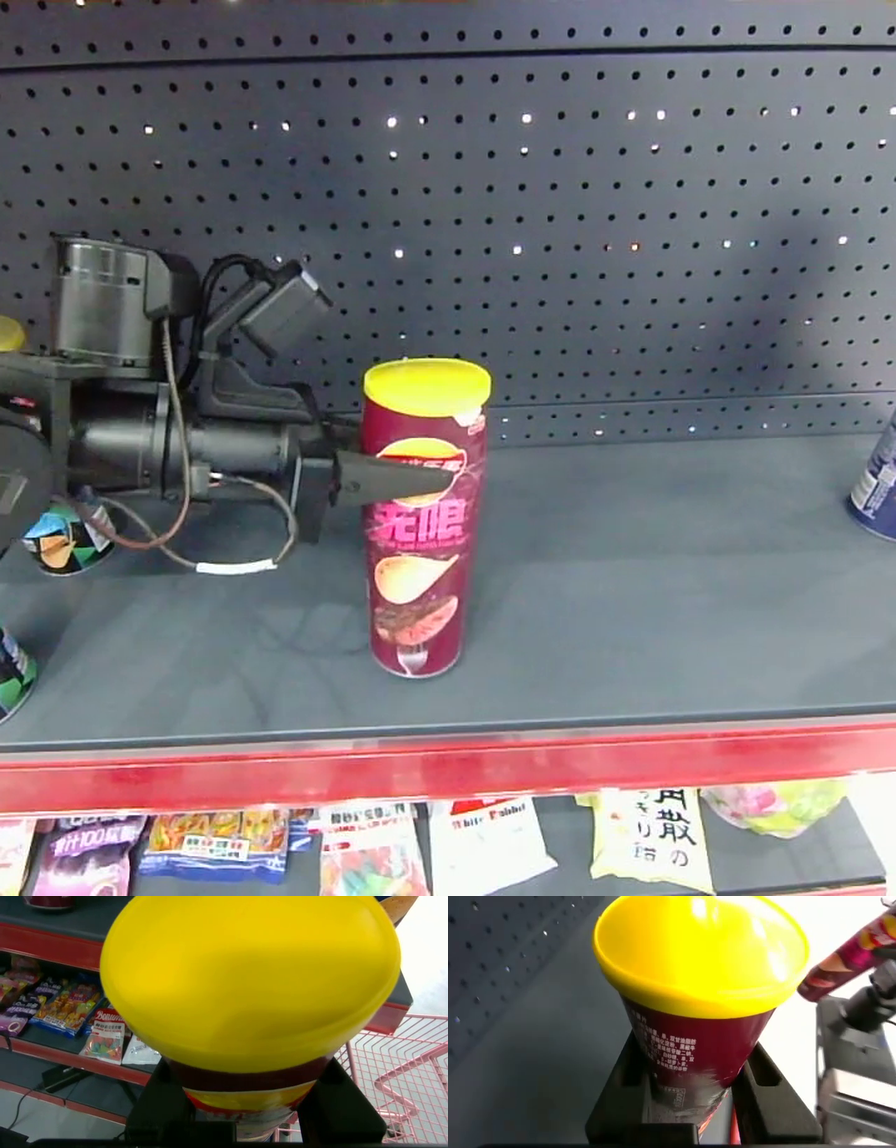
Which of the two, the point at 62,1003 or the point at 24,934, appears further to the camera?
the point at 62,1003

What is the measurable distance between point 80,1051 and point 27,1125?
0.638 m

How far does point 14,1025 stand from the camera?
695 mm

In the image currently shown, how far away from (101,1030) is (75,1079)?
1.633 ft

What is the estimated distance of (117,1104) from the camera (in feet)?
3.180

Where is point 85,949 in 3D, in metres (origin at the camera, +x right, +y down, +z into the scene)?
(-0.187, -0.100, 0.314)

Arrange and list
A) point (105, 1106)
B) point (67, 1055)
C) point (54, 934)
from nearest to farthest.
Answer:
point (54, 934)
point (67, 1055)
point (105, 1106)

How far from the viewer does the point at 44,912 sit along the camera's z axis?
346mm

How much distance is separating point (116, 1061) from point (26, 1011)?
14.14 inches

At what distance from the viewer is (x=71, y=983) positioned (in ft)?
2.590

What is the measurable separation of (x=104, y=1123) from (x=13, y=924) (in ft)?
2.955

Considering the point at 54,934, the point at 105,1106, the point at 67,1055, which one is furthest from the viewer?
the point at 105,1106

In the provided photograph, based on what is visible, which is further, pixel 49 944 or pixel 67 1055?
pixel 67 1055

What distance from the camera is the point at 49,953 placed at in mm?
328

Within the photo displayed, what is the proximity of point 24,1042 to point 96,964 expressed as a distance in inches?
22.20

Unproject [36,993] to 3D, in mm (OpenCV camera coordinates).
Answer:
(-627, -101, 779)

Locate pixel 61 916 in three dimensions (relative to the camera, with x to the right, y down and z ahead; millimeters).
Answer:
(-240, -160, 343)

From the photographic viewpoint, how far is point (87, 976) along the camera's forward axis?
81.1 centimetres

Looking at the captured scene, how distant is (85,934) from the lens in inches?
12.39

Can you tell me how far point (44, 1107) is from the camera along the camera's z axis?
1.015m

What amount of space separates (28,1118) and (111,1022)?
2.380ft

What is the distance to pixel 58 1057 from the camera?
2.227 ft
